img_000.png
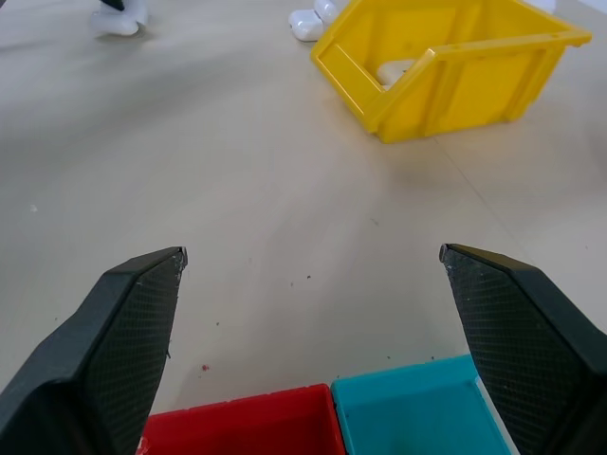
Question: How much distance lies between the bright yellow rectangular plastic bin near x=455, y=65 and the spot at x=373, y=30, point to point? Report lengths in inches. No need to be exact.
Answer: 4 inches

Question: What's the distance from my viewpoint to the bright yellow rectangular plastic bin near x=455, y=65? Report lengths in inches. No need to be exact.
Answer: 10 inches

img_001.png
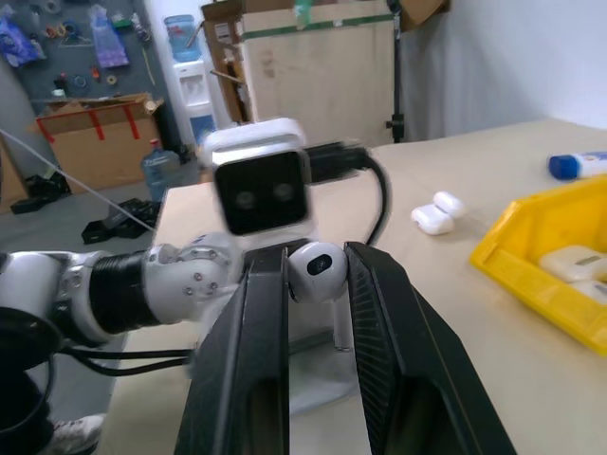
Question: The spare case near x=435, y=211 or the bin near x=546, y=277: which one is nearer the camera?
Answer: the bin

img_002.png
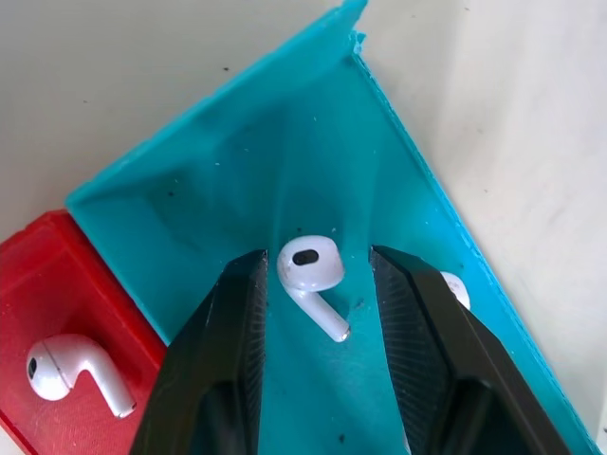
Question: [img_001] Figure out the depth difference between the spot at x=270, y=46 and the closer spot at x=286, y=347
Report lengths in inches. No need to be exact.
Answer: 34 inches

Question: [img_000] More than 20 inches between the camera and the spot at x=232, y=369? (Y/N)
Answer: N

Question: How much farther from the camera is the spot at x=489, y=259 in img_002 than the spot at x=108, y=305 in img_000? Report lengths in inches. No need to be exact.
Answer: 2 inches

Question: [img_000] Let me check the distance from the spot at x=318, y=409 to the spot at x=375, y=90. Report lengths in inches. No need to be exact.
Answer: 9 inches

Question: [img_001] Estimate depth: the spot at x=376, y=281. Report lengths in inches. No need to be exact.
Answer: 3 inches

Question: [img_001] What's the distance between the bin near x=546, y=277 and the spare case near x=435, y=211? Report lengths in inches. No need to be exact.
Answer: 6 inches

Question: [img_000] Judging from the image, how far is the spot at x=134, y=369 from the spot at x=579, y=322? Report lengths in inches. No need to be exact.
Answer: 3 inches

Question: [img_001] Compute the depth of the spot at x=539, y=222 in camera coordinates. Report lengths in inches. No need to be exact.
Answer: 13 inches

